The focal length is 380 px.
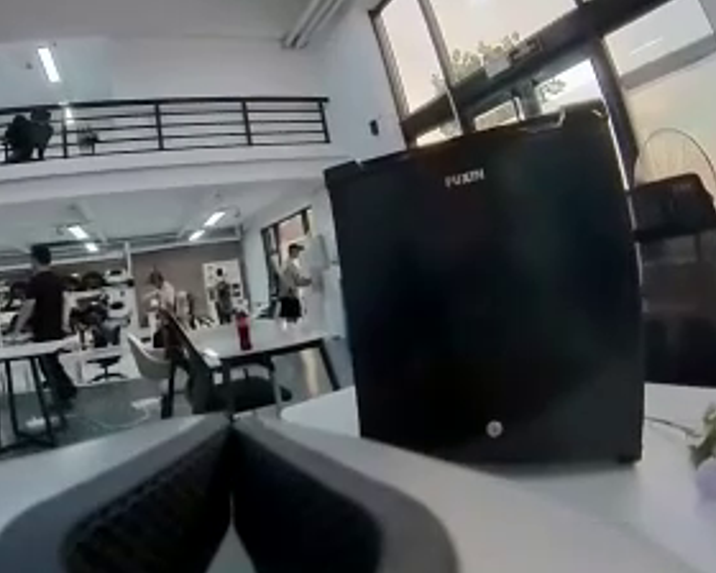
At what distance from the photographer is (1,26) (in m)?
2.832

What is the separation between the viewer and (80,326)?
375.2cm

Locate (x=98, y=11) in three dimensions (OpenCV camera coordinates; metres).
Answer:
(-3.263, -3.670, 3.530)

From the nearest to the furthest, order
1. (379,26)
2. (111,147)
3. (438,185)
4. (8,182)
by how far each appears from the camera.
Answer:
(438,185)
(8,182)
(111,147)
(379,26)

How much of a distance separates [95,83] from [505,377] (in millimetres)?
5941

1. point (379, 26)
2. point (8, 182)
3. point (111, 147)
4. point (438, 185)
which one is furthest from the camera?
point (379, 26)

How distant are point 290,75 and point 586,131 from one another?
234.90 inches

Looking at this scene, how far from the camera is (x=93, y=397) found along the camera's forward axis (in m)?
3.325

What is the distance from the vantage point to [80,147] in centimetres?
377.3

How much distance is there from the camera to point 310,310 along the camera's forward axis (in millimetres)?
5535

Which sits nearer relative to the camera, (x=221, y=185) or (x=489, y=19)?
(x=489, y=19)

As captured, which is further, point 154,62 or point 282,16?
point 282,16

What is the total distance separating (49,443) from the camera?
6.987 ft

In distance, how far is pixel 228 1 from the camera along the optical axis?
4569mm

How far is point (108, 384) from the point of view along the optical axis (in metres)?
3.783

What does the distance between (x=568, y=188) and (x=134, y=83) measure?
547.9 centimetres

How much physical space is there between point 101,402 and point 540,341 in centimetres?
393.1

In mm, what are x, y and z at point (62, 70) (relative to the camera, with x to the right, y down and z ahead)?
(-3946, -2975, 3744)

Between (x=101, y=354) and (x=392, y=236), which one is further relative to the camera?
(x=101, y=354)

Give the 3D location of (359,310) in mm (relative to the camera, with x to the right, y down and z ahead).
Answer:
(3, 38, 614)

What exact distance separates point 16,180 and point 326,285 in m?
4.274

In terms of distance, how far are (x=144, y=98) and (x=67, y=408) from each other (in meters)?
4.003

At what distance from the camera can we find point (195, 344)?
202.4cm
